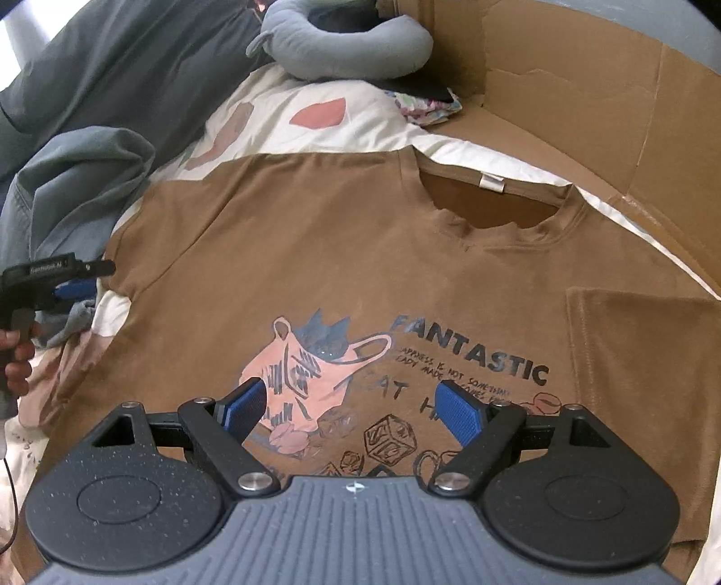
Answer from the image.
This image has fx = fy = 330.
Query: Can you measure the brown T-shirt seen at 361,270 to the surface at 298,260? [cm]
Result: 6.1
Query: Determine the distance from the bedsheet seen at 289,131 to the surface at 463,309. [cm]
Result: 34.0
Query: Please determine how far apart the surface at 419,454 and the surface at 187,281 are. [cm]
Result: 27.0
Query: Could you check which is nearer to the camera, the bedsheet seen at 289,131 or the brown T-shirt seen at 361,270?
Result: brown T-shirt
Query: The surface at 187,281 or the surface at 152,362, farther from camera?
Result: surface at 187,281
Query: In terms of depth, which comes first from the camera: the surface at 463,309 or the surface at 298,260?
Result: surface at 463,309
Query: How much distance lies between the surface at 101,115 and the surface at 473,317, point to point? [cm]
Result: 65.2
